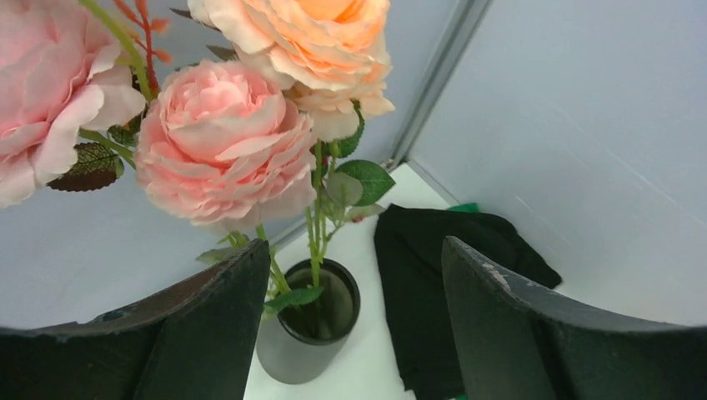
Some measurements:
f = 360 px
<question>Which way is the bouquet at pixel (237, 133) from the fingertips, left or right, and how far (metres)?</question>
<answer>It's 0.039 meters left.</answer>
<question>Forward distance along the approach axis, fingertips to the bouquet at pixel (237, 133) (metres)?</question>
<answer>Roughly 0.014 meters.</answer>
